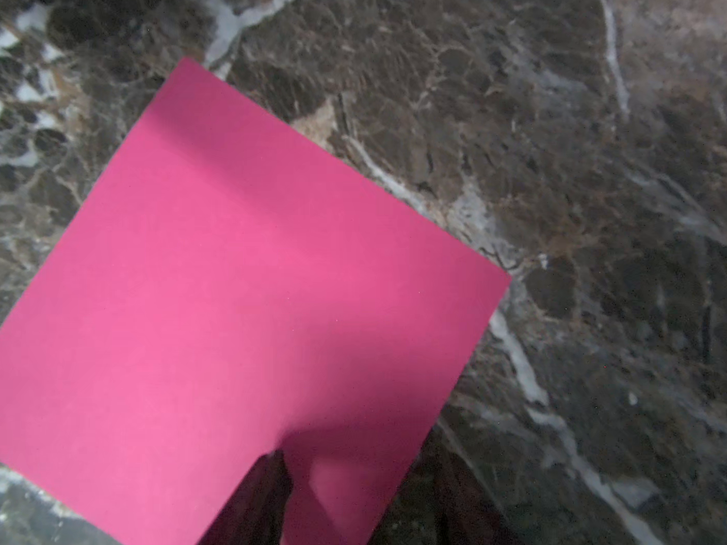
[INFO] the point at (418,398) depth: 10.3 centimetres
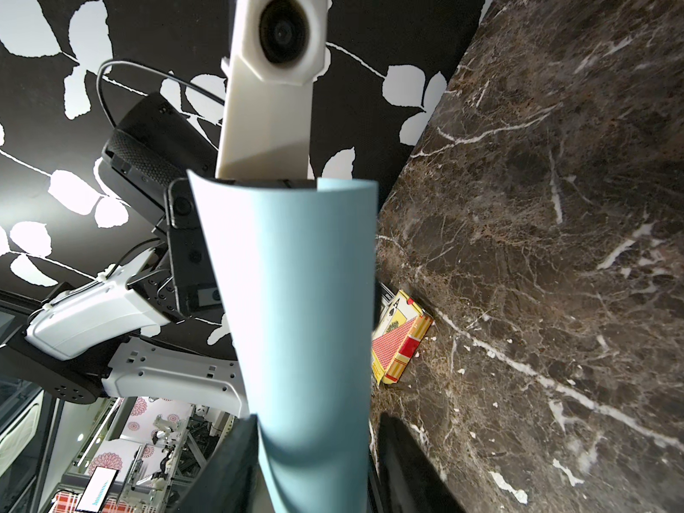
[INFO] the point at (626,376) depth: 20.2 centimetres
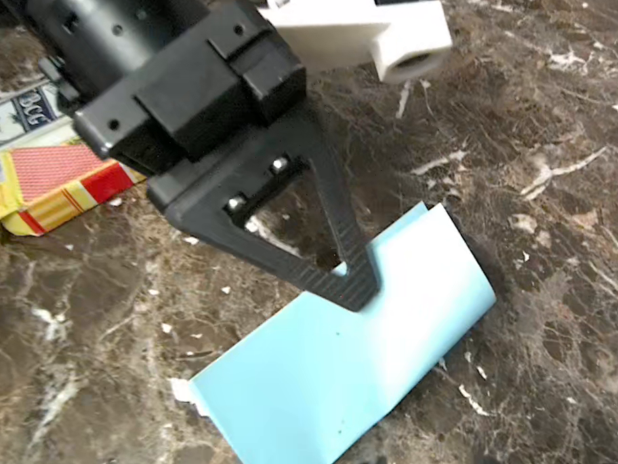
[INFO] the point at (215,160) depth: 17.7 centimetres
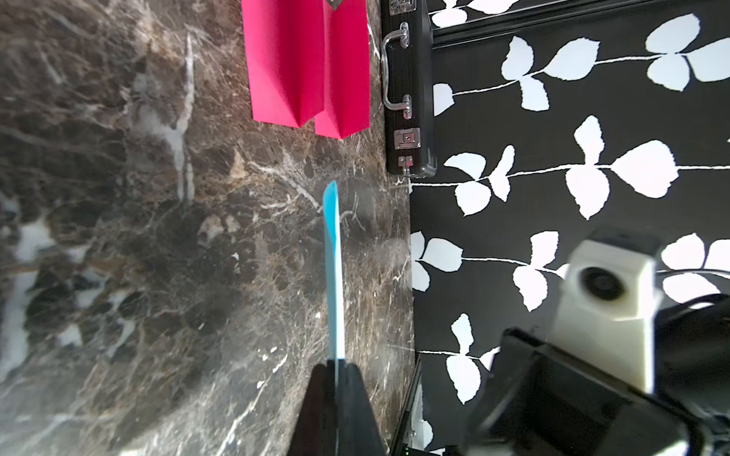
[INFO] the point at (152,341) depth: 11.5 centimetres
